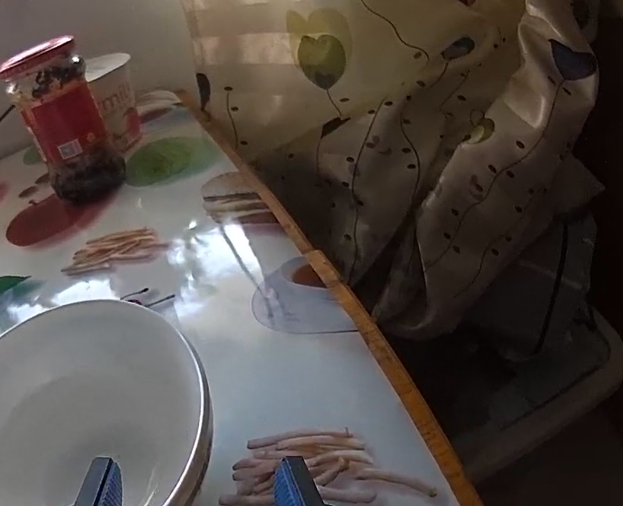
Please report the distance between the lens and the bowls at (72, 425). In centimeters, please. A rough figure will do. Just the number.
15

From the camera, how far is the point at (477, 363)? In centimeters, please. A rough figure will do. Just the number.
57

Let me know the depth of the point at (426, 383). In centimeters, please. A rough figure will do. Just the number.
55

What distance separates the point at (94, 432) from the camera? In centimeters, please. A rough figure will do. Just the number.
15

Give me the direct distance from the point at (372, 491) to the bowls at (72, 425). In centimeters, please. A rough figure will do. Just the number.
12

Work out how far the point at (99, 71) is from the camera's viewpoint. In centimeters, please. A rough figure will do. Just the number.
38

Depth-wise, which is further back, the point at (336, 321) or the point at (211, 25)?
point at (211, 25)

